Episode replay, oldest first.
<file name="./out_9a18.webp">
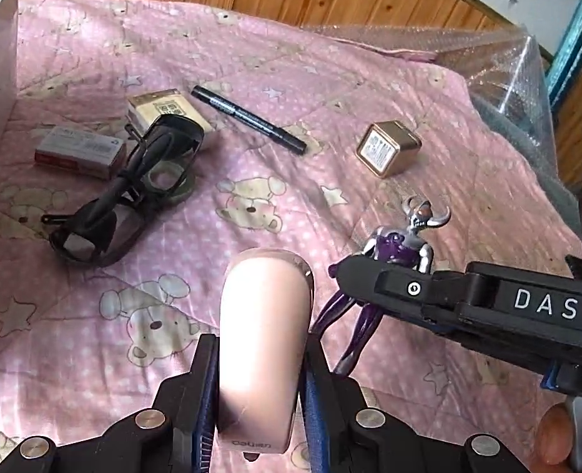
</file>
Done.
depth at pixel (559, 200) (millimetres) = 636
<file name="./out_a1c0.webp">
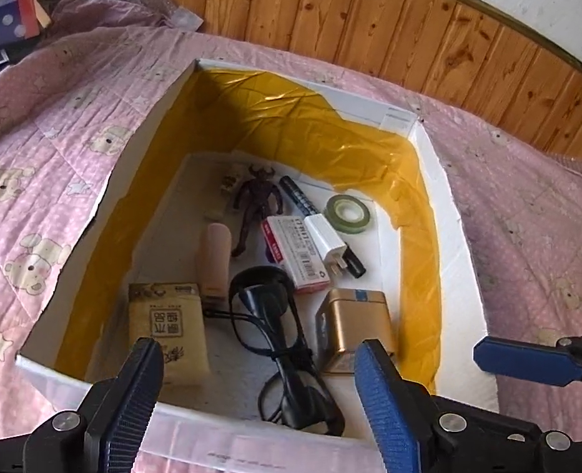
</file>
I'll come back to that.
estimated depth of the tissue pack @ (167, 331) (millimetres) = 251
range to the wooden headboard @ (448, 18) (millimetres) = 586
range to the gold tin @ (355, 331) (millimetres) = 263
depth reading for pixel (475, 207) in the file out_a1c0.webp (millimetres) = 471
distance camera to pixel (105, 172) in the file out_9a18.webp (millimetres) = 269
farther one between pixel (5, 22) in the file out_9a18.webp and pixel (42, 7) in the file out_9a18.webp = pixel (42, 7) in the file out_9a18.webp
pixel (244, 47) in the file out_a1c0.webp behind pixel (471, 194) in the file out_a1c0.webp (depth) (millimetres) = 171
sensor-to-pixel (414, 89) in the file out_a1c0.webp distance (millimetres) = 703
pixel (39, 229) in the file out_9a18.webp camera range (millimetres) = 224
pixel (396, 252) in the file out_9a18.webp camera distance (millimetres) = 176
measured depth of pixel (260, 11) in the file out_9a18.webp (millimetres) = 651
